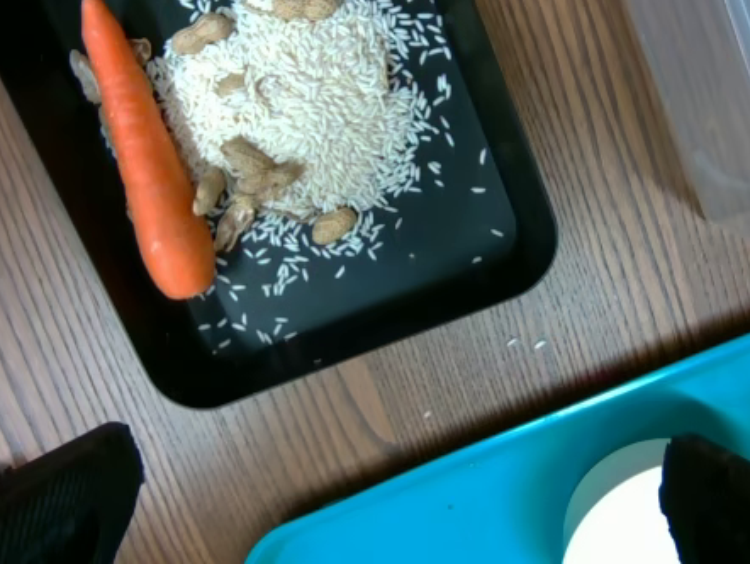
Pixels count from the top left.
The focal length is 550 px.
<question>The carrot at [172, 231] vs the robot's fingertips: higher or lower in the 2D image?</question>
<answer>higher</answer>
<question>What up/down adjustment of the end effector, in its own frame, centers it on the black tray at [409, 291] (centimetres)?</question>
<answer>down: 6.0</answer>
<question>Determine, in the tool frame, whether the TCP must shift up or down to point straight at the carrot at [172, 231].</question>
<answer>down</answer>
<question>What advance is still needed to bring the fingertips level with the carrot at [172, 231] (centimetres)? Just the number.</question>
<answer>14.9</answer>
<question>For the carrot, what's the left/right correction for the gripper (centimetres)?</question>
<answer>left: 9.9</answer>
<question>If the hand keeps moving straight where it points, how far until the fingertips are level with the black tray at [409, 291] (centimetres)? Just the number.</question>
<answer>16.3</answer>
